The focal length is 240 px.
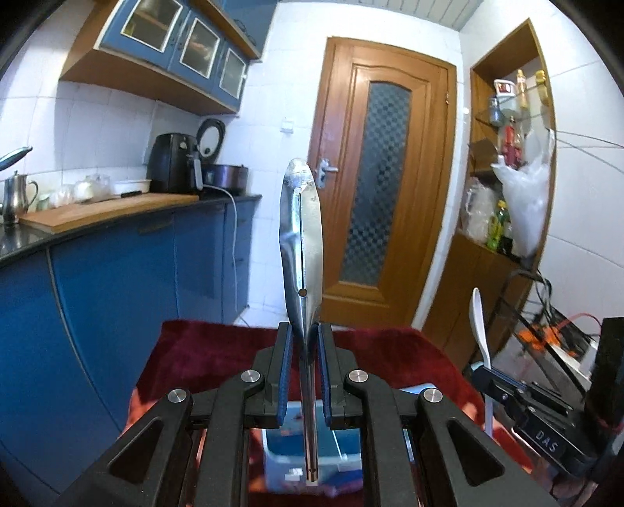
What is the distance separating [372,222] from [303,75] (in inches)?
40.43

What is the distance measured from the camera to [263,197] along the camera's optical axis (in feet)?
4.652

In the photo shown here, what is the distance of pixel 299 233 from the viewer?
128mm

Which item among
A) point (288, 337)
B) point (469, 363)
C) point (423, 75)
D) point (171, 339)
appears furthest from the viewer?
point (423, 75)

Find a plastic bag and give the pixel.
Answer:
[522,202]

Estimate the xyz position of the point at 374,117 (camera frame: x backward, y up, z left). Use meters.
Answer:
(-1.158, 0.865, -0.388)

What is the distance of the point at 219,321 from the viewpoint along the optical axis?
123.8cm

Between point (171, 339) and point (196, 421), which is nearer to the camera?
point (196, 421)

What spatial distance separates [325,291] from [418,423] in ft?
4.817

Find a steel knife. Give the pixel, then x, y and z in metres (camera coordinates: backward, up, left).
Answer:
(302, 241), at (-0.127, 0.013, 0.002)

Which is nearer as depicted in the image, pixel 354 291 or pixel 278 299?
pixel 354 291

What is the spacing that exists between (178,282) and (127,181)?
0.455 metres

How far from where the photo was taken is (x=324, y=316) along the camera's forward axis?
156.3 centimetres

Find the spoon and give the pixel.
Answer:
[479,323]

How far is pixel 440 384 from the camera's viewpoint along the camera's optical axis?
359 millimetres

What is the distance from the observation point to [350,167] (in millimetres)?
1271

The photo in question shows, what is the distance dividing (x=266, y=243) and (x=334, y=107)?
937mm

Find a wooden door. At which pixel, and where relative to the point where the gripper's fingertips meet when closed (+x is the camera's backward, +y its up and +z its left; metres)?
(386, 195), offset (-1.169, 0.449, -0.459)

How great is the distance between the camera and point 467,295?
93.0 cm

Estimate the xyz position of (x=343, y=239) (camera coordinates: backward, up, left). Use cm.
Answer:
(-141.1, 16.5, -21.4)

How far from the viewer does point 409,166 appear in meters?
1.221
